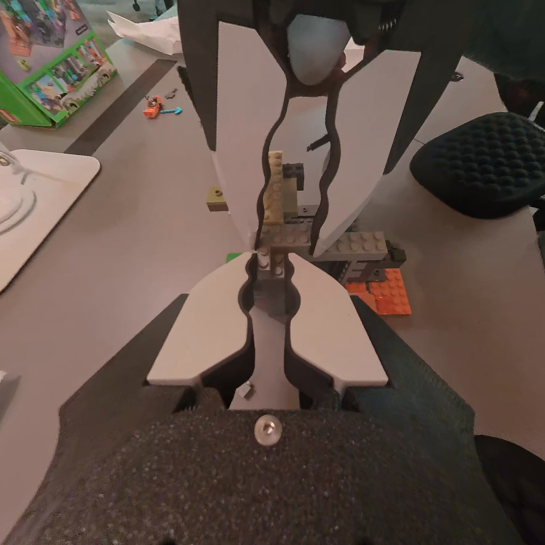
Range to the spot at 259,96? 8.8 cm
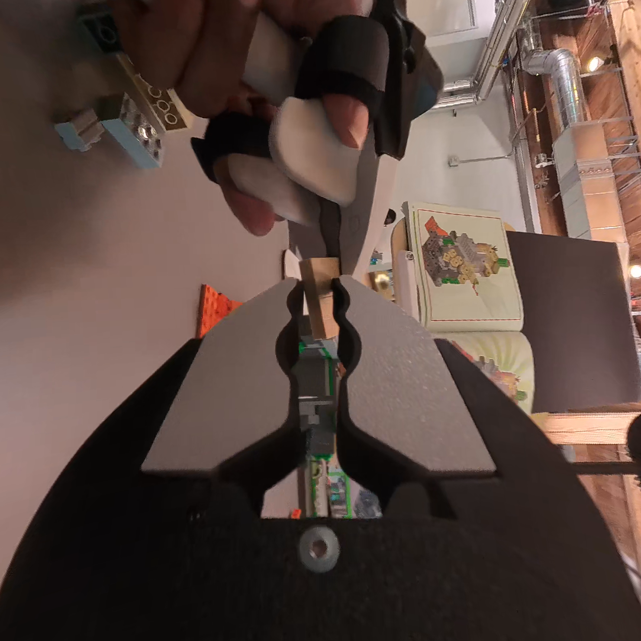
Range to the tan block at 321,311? 14.0 cm
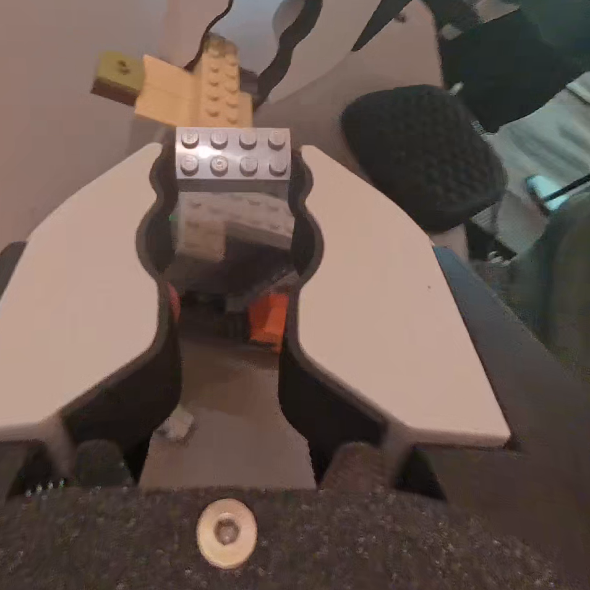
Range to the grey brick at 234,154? 13.1 cm
